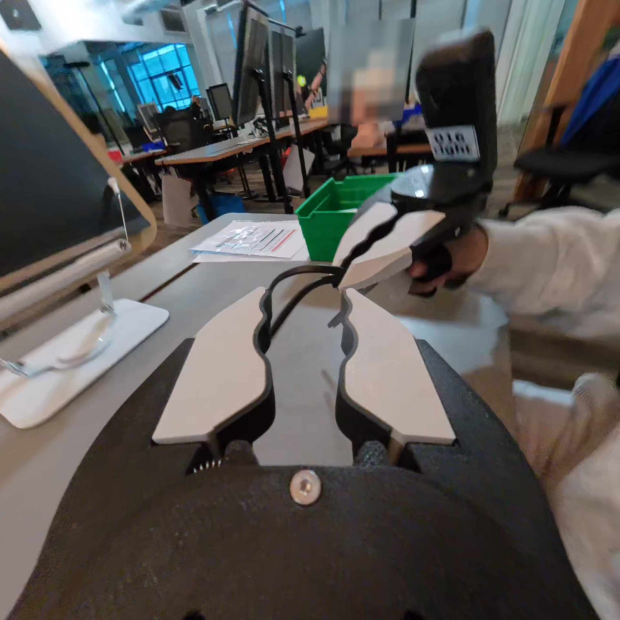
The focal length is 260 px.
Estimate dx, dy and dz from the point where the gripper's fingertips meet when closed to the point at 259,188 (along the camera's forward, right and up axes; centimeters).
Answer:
(386.7, -77.8, 186.5)

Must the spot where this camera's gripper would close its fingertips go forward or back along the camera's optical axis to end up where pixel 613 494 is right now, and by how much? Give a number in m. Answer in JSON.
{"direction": "forward", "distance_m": 0.036}

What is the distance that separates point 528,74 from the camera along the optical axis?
4.203 m

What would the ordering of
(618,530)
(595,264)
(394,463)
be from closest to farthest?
(394,463), (618,530), (595,264)

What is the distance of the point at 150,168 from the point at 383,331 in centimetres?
530.4

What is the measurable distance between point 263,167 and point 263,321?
348.9 centimetres

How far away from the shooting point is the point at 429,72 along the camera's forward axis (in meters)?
0.170

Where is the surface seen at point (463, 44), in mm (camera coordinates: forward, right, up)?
(152, 90, 155)

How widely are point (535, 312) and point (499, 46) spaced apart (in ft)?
22.276

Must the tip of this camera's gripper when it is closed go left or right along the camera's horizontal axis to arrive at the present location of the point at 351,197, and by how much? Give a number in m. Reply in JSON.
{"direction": "right", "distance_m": 0.097}

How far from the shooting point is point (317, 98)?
4.261m

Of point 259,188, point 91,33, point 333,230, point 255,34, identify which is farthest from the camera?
point 91,33

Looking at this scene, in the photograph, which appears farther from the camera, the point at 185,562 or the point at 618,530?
the point at 618,530

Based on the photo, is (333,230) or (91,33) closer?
(333,230)

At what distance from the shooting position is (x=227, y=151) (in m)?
2.142

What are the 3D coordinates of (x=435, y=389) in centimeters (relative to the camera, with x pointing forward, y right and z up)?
(7.4, 3.6, -2.3)

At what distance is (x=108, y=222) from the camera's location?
0.344 m

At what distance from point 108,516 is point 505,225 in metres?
0.319

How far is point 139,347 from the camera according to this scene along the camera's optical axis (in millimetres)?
396

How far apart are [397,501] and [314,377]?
262 mm

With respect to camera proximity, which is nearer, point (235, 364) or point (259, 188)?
point (235, 364)

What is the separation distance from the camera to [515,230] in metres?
0.242

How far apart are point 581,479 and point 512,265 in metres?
0.176

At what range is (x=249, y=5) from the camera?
2.508 feet

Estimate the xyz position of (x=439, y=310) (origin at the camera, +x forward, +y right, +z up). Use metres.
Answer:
(0.360, 0.180, -0.001)

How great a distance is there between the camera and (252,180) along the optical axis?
4557 mm

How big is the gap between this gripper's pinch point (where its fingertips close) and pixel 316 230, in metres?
0.348
